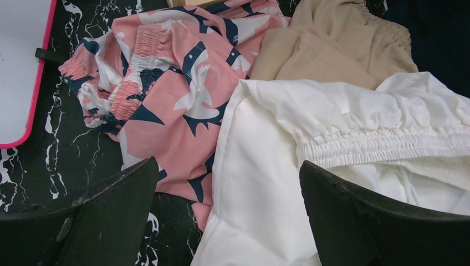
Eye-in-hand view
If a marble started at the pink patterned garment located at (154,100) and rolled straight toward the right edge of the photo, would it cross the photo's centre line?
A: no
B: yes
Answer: B
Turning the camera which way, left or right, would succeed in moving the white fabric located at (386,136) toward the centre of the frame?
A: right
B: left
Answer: A
